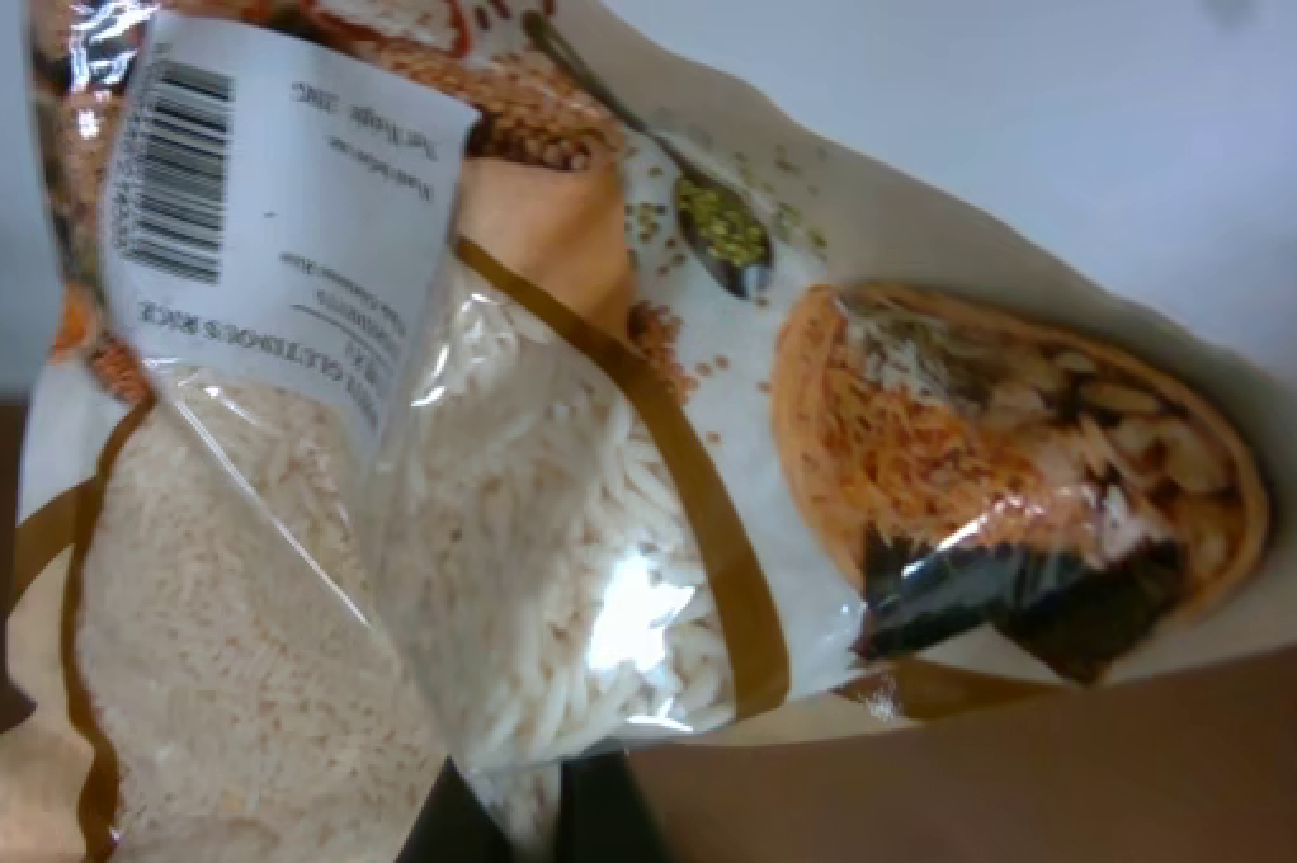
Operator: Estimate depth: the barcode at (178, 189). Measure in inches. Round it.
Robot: 4 in
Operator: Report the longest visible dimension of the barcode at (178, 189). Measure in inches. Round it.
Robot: 1 in
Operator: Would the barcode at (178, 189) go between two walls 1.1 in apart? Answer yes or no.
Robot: yes
